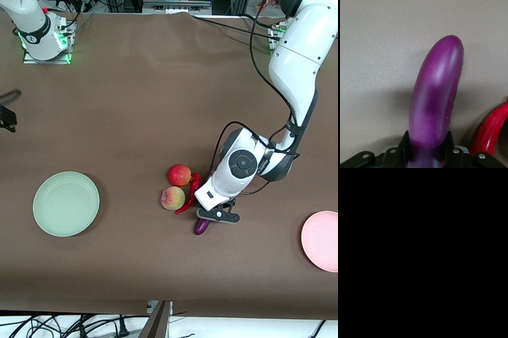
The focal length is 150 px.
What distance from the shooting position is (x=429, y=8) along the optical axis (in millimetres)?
165

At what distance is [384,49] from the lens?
0.538 feet

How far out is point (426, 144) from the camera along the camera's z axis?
0.117 meters

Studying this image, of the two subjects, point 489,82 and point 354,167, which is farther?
point 489,82

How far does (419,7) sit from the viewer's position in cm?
16.5

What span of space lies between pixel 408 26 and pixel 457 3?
0.063 m

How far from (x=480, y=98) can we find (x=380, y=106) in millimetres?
113

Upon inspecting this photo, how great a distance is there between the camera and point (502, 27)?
167 millimetres

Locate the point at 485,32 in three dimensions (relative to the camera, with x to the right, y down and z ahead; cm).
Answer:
(7.3, -6.0, 16.7)

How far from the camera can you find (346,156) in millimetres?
163

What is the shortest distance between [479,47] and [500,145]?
12.0cm

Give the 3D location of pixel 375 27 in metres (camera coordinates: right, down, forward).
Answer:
(-0.052, -0.061, 0.163)

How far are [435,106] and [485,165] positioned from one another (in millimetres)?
52

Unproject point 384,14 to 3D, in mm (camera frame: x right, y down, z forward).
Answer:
(-42, -76, 164)

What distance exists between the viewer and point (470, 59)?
167mm

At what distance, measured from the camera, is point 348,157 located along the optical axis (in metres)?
0.163

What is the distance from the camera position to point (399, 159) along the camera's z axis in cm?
10.8

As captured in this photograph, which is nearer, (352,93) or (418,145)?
(418,145)

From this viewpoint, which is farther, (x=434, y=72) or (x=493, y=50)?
(x=493, y=50)

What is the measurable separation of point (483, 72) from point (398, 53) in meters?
0.099
